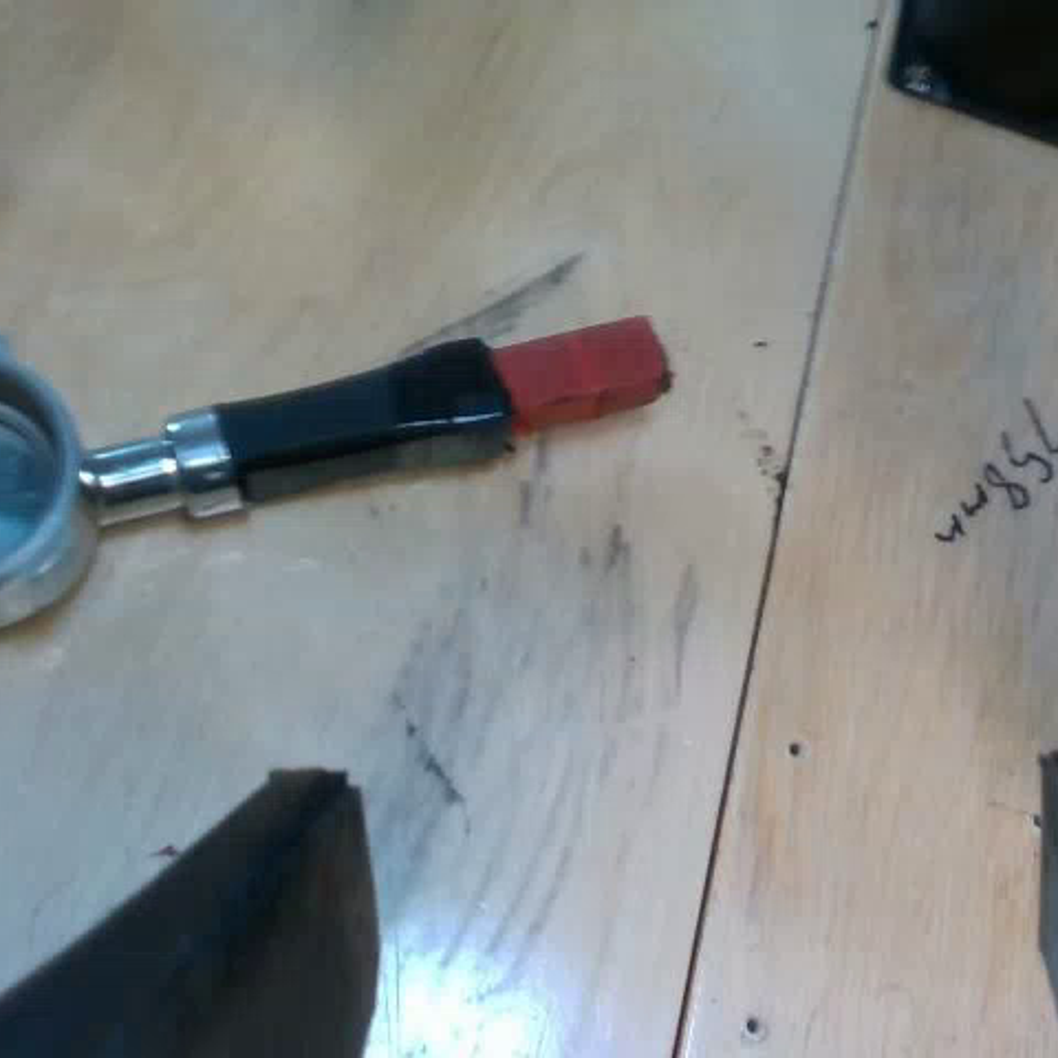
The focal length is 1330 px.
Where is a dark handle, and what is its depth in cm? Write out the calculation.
Pixel: (435, 408)
Opposite edges: (235, 464), (505, 390)
Span in pixels = √((505 − 235)² + (464 − 390)²) = 280 px
Physical span ≈ 7.0 cm
Distance from the camera = focal length × physical span ÷ span in pixels = 1330 × 7.0 ÷ 280 = 33.2 cm
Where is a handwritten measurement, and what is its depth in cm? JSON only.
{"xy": [992, 483], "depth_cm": 40.5}
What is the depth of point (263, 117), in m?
0.403
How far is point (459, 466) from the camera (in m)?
0.364
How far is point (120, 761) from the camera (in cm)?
30.8
